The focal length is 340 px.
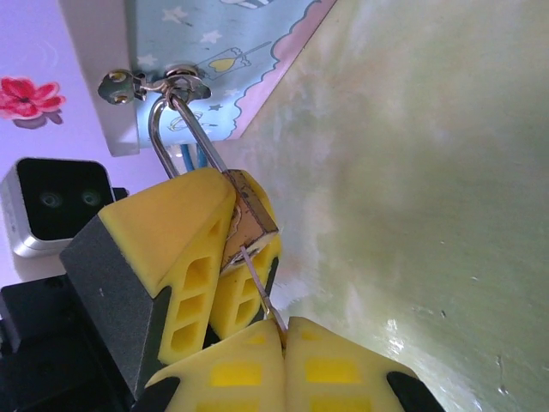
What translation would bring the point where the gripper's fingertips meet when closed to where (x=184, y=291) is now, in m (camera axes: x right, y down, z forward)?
(-0.029, -0.011, 0.006)

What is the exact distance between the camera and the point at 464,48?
0.07 m

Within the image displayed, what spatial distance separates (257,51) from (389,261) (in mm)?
84

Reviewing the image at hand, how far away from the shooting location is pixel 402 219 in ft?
0.30

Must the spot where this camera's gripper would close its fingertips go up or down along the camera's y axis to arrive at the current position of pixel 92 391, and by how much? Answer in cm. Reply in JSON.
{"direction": "down", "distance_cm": 2.7}

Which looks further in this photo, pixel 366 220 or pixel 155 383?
pixel 366 220

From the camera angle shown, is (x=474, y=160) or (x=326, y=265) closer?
(x=474, y=160)

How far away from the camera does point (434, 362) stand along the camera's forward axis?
0.09 metres

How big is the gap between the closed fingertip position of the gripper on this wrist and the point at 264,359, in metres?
0.02

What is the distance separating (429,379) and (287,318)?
106 mm

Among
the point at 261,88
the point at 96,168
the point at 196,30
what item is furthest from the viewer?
the point at 96,168

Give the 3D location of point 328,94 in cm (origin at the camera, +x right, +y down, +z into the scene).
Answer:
(1.8, -3.8, 11.3)

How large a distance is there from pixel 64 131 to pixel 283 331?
653mm

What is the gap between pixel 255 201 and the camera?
0.11 metres

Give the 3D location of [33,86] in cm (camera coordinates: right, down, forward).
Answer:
(-41.8, -20.6, 56.6)

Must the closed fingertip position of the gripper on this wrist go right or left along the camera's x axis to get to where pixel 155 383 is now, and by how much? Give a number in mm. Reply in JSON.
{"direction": "left", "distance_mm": 24}

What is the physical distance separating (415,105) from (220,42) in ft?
0.22

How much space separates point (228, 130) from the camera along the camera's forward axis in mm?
191

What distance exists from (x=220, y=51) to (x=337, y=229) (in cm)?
7.5

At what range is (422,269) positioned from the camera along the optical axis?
3.45 inches

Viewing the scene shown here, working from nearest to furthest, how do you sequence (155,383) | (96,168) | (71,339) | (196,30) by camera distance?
(155,383) → (196,30) → (71,339) → (96,168)

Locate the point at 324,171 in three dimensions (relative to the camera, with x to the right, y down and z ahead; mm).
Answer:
(18, -13, 125)

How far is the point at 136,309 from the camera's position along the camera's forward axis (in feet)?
0.31

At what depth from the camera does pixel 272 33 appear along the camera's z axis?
0.11 meters

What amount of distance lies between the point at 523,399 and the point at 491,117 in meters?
0.06

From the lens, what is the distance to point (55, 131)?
0.58m

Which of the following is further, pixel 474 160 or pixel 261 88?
pixel 261 88
